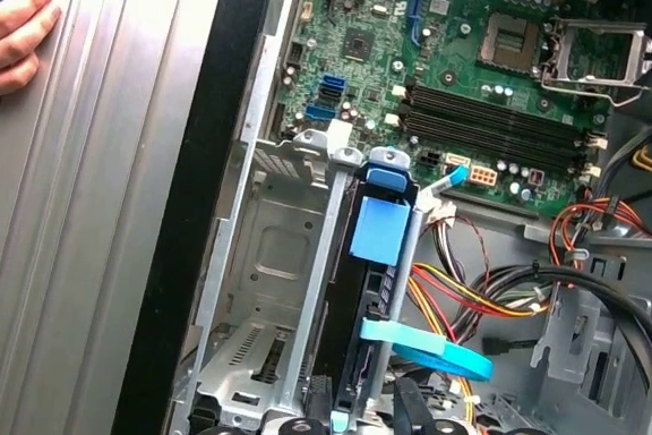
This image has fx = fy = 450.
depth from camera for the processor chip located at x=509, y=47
0.335 metres
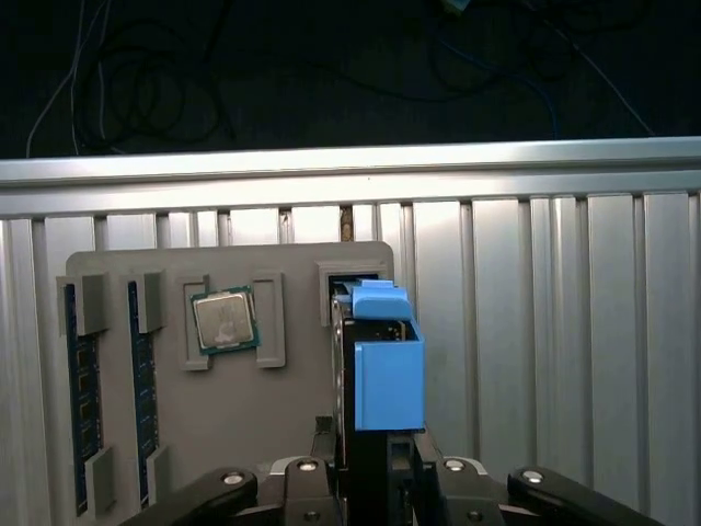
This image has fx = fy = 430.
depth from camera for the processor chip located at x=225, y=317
0.263 metres
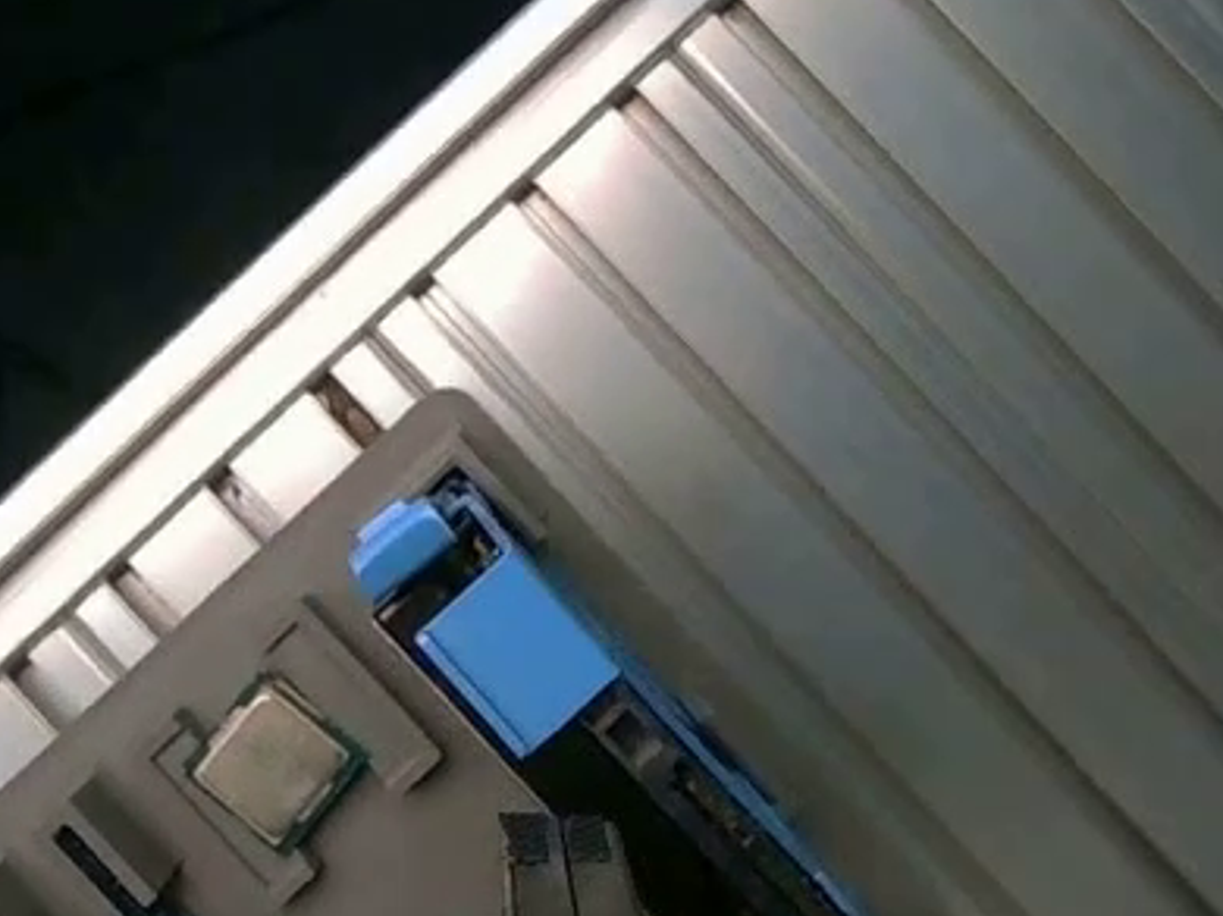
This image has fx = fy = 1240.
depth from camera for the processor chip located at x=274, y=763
0.333 metres
